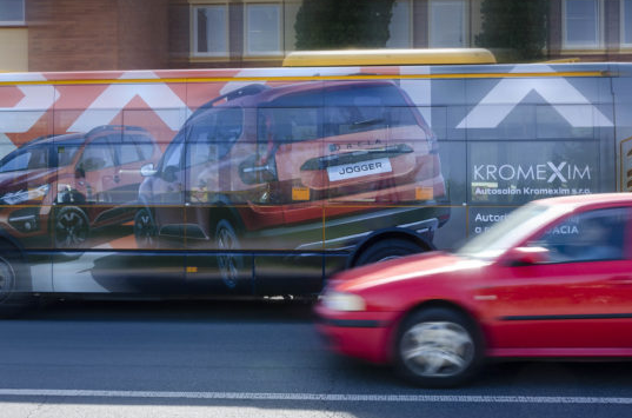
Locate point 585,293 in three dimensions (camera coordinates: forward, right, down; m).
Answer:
(6.26, 2.03, 0.63)

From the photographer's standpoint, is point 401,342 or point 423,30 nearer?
point 401,342

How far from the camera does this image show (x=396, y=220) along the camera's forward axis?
9491 mm

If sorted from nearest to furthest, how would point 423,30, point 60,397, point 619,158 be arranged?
point 60,397 → point 619,158 → point 423,30

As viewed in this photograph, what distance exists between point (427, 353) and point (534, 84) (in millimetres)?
4354

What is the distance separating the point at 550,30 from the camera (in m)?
24.5

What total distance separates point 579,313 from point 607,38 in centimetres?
2058

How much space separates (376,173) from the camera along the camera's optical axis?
31.1 ft

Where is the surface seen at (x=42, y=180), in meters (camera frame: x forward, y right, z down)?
(9.62, -3.32, -0.34)

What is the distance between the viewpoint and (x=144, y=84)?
9.57 metres

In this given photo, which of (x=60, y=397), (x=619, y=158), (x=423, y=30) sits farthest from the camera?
(x=423, y=30)

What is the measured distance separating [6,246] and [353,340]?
5259 mm

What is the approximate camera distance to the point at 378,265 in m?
7.16

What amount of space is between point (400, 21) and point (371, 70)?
16313mm

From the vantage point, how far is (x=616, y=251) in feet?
20.9

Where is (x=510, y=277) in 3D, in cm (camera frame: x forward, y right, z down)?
(627, 148, 51)

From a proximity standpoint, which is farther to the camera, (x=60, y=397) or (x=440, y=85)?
(x=440, y=85)

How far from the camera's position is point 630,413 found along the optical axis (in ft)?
18.9

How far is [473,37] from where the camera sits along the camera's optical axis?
81.7 feet

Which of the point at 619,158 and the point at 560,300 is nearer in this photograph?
the point at 560,300

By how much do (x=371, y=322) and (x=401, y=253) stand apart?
3264 mm

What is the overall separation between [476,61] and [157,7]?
636 inches

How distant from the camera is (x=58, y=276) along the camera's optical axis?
9.67m
